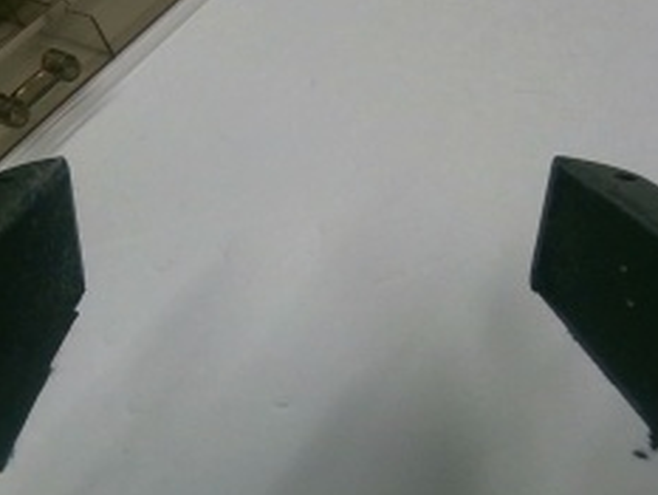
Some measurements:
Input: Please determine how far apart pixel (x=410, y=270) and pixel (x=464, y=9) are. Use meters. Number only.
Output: 0.103
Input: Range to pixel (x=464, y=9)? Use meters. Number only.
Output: 0.204
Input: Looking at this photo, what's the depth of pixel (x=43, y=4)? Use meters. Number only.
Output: 0.268
